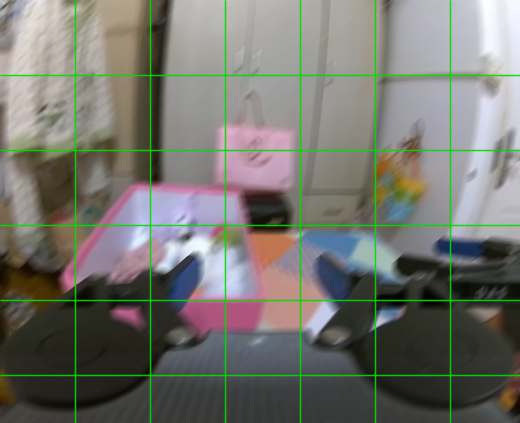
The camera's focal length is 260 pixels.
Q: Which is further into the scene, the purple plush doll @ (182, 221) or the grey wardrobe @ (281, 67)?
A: the grey wardrobe
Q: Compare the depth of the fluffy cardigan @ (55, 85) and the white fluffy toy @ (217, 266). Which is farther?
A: the fluffy cardigan
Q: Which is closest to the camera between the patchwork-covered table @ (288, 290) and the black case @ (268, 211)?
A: the patchwork-covered table
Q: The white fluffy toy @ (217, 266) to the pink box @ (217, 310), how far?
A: 10.7 centimeters
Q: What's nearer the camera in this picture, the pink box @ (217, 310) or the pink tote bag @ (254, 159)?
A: the pink box
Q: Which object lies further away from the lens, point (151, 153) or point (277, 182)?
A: point (151, 153)
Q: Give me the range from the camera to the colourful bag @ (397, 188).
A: 95.0 centimeters
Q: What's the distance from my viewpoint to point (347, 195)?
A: 140.3 centimeters
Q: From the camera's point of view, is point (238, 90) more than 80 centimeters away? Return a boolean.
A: true
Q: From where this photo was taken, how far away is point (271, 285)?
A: 42.3 centimeters
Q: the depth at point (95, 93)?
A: 87.6 centimeters
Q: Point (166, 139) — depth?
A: 108.0 centimeters
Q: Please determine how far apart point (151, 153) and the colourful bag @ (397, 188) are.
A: 124.4 centimeters
